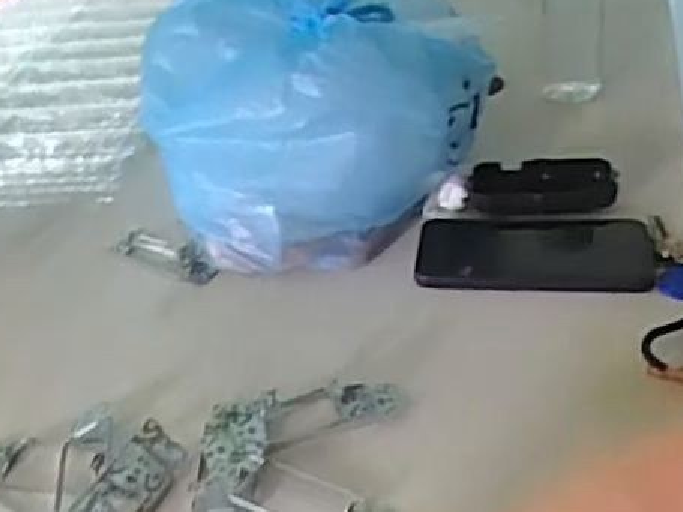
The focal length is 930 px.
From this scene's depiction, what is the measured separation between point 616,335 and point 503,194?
15.0 cm

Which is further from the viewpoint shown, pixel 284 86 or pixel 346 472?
pixel 284 86

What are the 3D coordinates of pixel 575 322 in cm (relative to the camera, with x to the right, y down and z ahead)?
(15.7, 4.4, 63.1)

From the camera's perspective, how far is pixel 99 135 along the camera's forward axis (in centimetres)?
83.2

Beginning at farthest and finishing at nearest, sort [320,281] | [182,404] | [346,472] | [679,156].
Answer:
[679,156]
[320,281]
[182,404]
[346,472]

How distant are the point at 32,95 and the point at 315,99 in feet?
1.164

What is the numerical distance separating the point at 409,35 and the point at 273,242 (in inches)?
7.32

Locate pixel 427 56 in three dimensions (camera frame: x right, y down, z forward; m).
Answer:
(0.064, -0.150, 0.701)

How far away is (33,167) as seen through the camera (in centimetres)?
78.4

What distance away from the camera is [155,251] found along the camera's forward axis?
2.410 feet

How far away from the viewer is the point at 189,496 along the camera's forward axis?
52.8cm

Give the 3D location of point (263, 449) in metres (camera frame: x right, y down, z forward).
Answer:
(-0.046, 0.113, 0.544)

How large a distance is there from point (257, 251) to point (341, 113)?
4.74 inches

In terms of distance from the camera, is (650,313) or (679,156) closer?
(650,313)

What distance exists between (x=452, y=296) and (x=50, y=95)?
0.469 m

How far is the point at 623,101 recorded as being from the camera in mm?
893

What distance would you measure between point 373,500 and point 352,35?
1.144 ft

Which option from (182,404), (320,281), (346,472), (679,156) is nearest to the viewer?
(346,472)

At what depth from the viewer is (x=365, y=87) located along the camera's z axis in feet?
2.213

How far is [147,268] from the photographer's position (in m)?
0.716

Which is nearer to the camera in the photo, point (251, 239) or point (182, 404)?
point (182, 404)

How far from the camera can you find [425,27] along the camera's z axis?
2.338 feet

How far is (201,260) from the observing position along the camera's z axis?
0.712m
